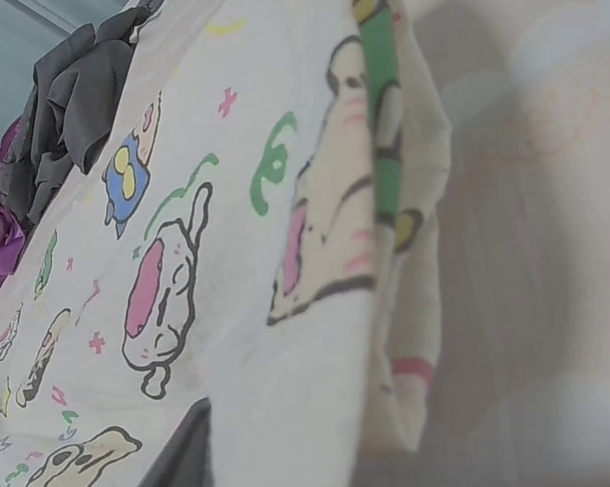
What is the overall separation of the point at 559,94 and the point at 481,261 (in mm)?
41

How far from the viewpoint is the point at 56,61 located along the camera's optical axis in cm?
34.4

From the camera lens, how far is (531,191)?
0.073 meters

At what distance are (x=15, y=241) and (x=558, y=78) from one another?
57.0cm

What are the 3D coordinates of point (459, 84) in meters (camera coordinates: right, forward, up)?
(0.041, 0.093, 0.039)

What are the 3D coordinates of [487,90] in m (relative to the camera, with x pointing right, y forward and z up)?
(0.046, 0.087, 0.036)

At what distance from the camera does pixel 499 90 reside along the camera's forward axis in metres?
0.085

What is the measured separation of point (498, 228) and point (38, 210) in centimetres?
51.0

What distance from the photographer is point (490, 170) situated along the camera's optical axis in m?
0.080

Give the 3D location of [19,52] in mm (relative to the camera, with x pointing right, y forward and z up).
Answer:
(-1320, 1350, 894)

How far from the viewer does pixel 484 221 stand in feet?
0.254

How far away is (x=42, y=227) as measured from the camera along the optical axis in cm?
38.7

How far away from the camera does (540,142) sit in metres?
0.075

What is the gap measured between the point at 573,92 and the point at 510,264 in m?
0.040

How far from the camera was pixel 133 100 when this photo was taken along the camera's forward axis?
0.309m

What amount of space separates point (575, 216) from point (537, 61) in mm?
40

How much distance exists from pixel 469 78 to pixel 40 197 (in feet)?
1.600

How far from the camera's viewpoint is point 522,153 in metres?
0.077
